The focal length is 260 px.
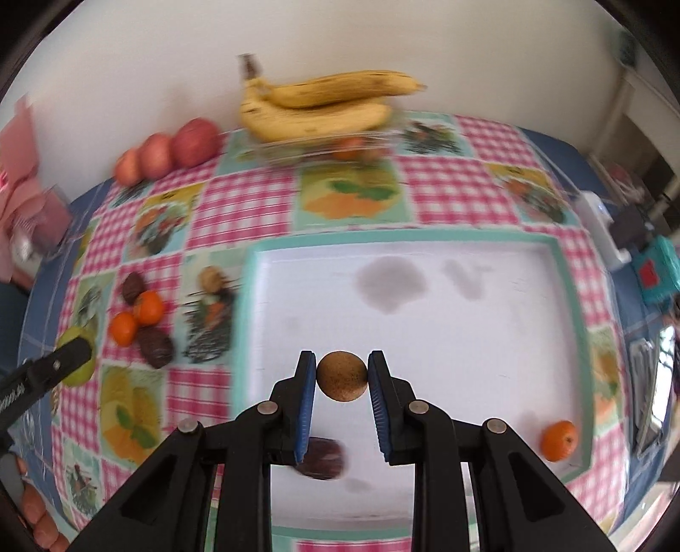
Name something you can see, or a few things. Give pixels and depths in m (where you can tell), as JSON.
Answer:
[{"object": "white tray", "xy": [565, 323]}, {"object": "small brown fruit", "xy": [342, 376], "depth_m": 0.109}]

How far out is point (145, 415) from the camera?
18.2 cm

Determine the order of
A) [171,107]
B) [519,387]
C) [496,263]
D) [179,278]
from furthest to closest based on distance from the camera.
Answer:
[171,107] → [179,278] → [496,263] → [519,387]

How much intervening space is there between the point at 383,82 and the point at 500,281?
24.3 cm

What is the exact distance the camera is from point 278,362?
0.195 meters

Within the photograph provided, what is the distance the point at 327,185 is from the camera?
0.266 meters

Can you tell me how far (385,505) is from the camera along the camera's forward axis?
0.475 ft

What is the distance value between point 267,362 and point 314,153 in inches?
8.28

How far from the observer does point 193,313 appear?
22.3 centimetres

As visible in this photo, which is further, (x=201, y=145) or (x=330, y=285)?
(x=201, y=145)

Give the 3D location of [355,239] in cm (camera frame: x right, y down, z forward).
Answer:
(1.4, -4.3, 21.1)

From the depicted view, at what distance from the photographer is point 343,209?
24.8 centimetres

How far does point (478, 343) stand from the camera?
0.614ft

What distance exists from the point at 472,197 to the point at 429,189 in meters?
0.050

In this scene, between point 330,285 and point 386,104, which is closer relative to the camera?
point 330,285

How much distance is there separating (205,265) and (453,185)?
0.919 ft

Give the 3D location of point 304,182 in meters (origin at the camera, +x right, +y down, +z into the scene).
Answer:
(-0.038, -0.122, 0.272)

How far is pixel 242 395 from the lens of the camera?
16.8 centimetres
